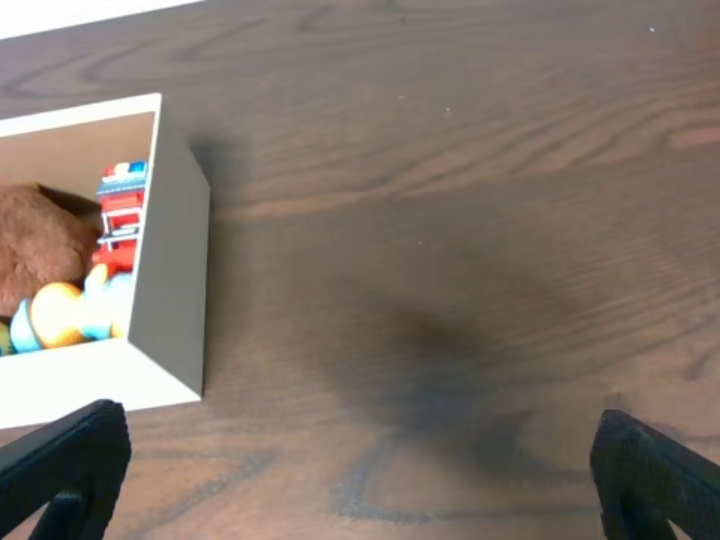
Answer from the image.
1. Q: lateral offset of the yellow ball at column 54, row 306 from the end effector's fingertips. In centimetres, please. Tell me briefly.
19.1 cm left, approximately.
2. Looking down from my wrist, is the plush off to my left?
yes
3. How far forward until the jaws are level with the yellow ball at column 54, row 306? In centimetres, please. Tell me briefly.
About 19.7 cm.
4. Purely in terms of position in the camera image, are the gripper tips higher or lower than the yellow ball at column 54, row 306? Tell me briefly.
In the camera image, the gripper tips appear lower than the yellow ball at column 54, row 306.
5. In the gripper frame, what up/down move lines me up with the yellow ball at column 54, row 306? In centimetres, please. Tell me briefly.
Shift 7.9 cm down.
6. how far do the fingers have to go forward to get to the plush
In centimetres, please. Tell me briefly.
It's 21.6 cm.
